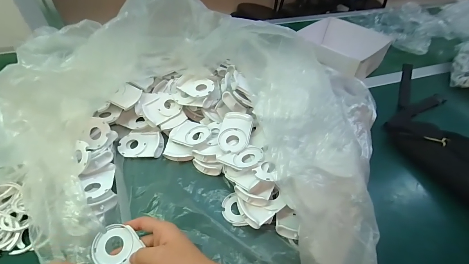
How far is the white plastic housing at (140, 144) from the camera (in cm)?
46.5
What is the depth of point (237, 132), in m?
0.42
